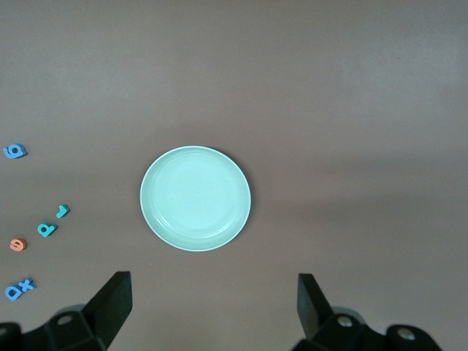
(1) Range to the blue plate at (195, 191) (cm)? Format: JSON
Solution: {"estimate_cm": 52.6}
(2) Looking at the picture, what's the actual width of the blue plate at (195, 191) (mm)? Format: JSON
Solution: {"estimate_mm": 198}
